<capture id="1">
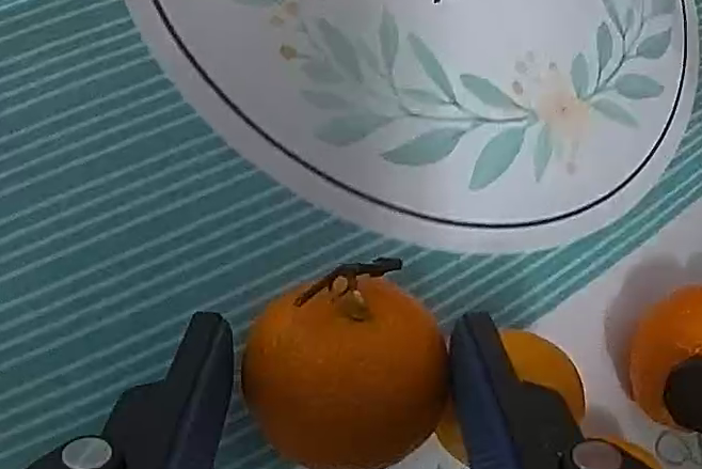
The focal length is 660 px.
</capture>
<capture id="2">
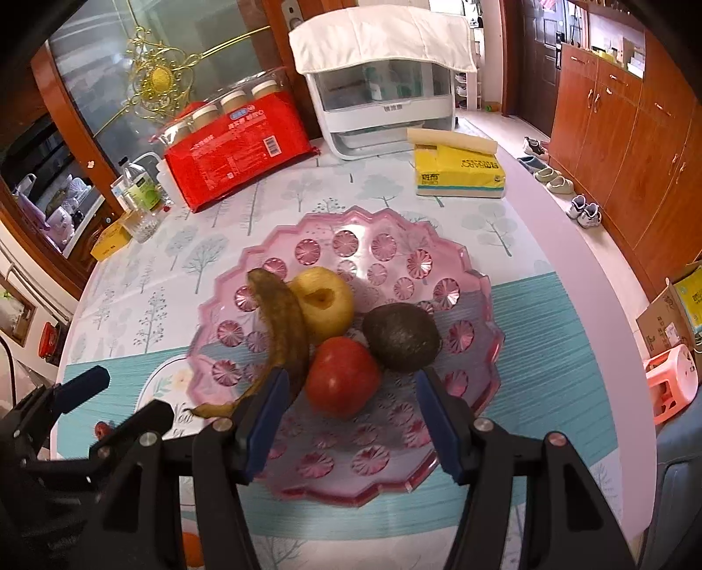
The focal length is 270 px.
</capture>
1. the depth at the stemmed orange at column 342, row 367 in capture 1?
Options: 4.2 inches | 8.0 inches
4.2 inches
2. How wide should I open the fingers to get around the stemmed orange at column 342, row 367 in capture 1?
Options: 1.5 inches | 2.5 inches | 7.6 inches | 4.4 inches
1.5 inches
